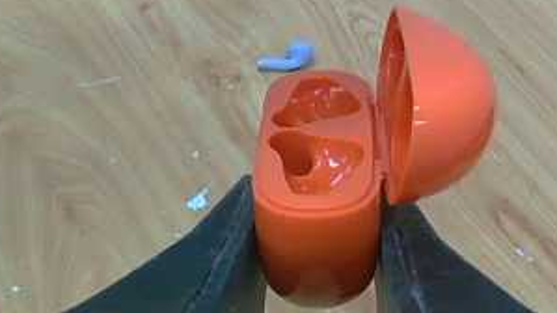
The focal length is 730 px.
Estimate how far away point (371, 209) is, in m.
0.112
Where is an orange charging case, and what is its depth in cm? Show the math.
Pixel: (341, 144)
Edges: (261, 251), (454, 33)
Span in pixels = sqrt((454 - 261)**2 + (251 - 33)**2) = 291 px
True span ~ 4.8 cm
Depth = focal length * true span / span in pixels = 730 * 4.8 / 291 = 12.0 cm
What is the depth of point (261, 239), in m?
0.114
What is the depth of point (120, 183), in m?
0.345
